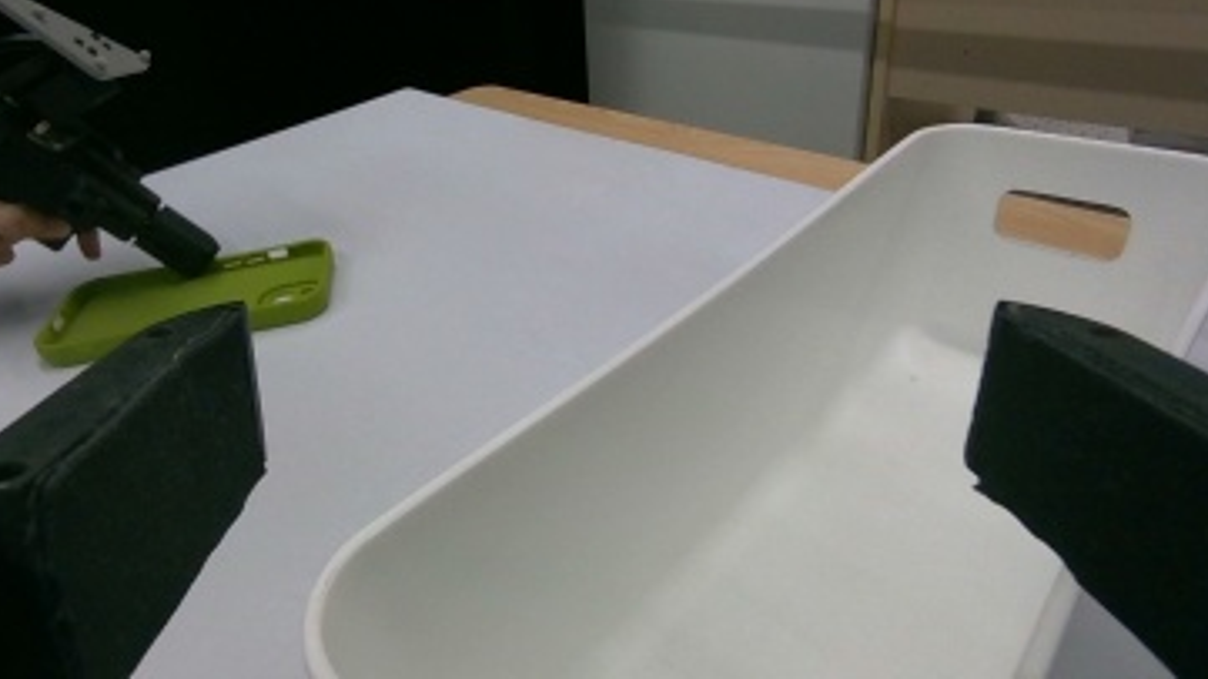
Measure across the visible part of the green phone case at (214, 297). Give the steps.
Physical size ≈ 15.0 cm
Endpoints: (42, 330), (329, 276)
Size in pixels = sqrt((329 - 42)^2 + (330 - 276)^2) = 292 px
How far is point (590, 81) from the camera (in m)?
1.912
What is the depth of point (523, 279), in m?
0.396
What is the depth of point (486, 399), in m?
0.311
